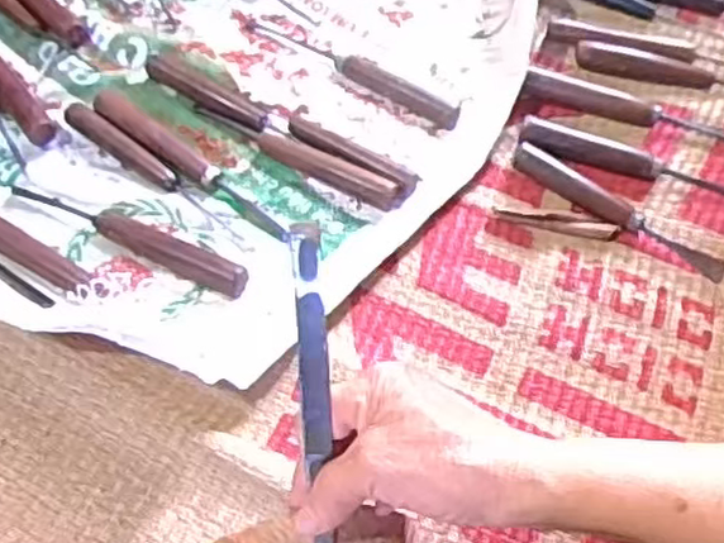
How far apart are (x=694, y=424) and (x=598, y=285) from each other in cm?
11.7

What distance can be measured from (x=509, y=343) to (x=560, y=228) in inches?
3.83

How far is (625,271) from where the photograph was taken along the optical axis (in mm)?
618

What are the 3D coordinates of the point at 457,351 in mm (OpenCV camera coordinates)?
(68, 56, 607)

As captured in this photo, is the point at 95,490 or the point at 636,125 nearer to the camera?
the point at 95,490

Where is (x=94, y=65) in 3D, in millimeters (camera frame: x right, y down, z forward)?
(-205, -158, 690)

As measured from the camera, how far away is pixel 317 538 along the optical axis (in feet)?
1.35

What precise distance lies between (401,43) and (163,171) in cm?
21.6

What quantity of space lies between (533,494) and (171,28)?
0.51 metres

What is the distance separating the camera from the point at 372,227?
0.63 m

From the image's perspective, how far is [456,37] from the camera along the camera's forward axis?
0.70 meters

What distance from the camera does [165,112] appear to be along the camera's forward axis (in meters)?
0.67

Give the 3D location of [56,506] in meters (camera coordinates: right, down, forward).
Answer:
(-0.192, 0.149, 0.555)

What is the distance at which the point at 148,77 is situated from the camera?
68.4cm

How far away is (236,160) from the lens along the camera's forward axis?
0.66 m

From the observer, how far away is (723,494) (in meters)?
0.31

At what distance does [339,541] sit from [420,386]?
0.09m

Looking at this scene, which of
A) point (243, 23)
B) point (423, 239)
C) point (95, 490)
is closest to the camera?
point (95, 490)

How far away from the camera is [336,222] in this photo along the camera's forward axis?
2.074 feet

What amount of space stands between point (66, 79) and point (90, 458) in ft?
0.96

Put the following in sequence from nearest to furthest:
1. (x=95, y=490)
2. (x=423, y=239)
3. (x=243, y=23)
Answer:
(x=95, y=490) < (x=423, y=239) < (x=243, y=23)

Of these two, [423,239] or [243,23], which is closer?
[423,239]
